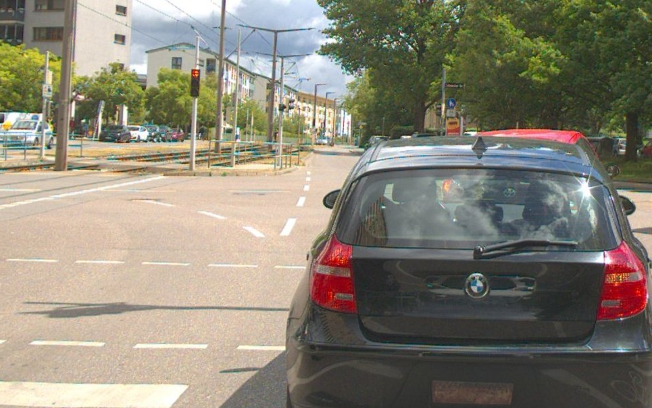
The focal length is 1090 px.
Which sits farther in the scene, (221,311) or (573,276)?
(221,311)

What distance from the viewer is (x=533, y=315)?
4309 mm

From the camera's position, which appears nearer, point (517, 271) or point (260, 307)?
point (517, 271)

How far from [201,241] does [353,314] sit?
9.48m

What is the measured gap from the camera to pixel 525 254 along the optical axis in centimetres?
427

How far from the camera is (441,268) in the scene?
4.35 meters

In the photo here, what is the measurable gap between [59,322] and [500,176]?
16.3 ft

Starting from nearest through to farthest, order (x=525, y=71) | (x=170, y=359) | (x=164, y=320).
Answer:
(x=170, y=359)
(x=164, y=320)
(x=525, y=71)

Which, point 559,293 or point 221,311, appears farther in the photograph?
point 221,311

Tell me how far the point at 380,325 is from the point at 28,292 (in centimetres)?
619

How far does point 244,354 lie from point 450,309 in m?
3.22

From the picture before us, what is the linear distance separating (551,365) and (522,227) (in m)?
0.83

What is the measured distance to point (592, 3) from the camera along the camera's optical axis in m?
43.7

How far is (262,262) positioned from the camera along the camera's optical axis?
12.0 m

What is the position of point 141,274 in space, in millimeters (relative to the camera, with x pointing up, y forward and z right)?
(-646, 10947, -1785)

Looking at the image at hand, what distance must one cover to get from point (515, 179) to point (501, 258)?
0.43m

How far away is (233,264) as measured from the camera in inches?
463

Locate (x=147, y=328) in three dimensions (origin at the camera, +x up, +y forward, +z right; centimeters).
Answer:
(-86, 823, -130)

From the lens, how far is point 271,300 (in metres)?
9.48

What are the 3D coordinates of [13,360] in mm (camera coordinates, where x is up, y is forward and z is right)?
(-922, 7120, -1942)

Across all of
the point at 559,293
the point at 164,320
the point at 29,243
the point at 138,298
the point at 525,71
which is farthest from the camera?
the point at 525,71

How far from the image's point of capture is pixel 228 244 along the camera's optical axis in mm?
13606

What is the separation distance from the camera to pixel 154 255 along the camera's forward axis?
40.7 ft
